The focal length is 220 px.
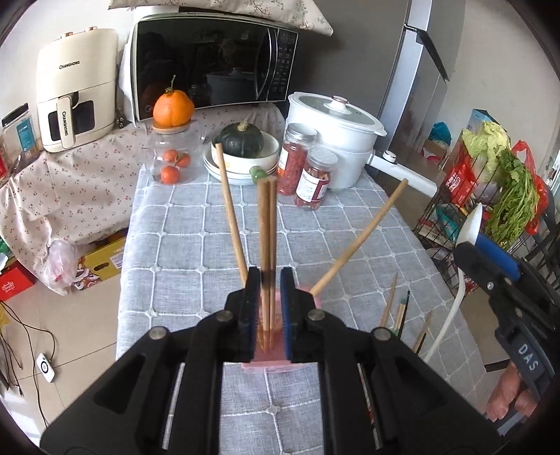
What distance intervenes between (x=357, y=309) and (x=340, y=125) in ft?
1.089

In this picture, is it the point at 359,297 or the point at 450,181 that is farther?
the point at 450,181

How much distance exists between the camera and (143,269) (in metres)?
0.281

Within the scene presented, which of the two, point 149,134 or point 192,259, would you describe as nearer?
point 192,259

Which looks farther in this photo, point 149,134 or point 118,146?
point 149,134

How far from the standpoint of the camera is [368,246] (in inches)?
15.56

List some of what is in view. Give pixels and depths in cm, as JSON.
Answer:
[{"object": "pink holder", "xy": [268, 355], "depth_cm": 15.1}]

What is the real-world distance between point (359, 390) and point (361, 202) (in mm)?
505

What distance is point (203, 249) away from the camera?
0.331 m

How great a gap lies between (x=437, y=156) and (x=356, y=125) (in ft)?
8.027

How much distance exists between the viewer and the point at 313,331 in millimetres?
72

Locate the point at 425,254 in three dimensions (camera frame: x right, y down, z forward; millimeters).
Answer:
(360, 80, 400)

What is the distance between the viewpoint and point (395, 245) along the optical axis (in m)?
0.406

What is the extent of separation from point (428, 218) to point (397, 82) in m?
0.437

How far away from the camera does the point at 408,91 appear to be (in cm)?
45.1

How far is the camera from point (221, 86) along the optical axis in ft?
1.542

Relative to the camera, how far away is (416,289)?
0.331 metres

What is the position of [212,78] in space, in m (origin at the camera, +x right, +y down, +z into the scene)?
(-0.145, -0.353, 0.437)
